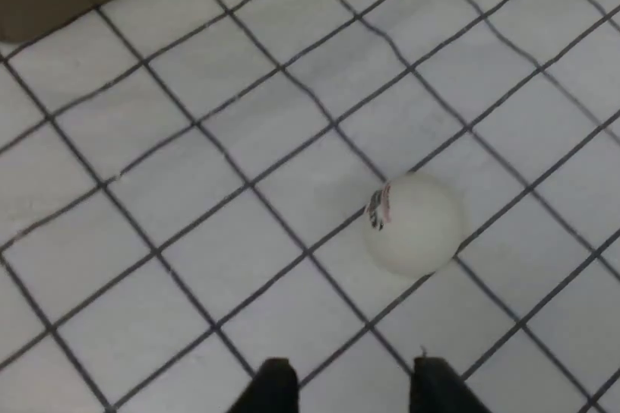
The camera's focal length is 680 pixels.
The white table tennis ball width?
~4.0 cm
